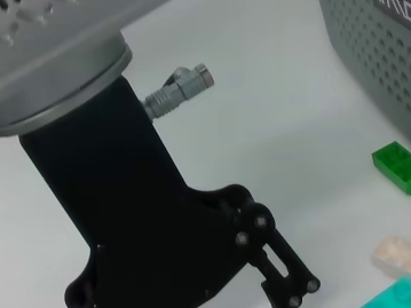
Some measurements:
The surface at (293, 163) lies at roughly 42.1 centimeters from the camera.
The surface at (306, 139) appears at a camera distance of 43.3 centimeters.
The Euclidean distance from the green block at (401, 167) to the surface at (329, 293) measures 8.0 centimeters.
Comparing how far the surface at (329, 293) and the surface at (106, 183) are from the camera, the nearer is the surface at (106, 183).
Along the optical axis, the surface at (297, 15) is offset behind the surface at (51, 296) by 13.9 centimeters.
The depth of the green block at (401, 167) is 37.3 centimeters.
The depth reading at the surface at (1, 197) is 49.7 centimeters.
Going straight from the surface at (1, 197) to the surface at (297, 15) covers 26.2 centimeters.
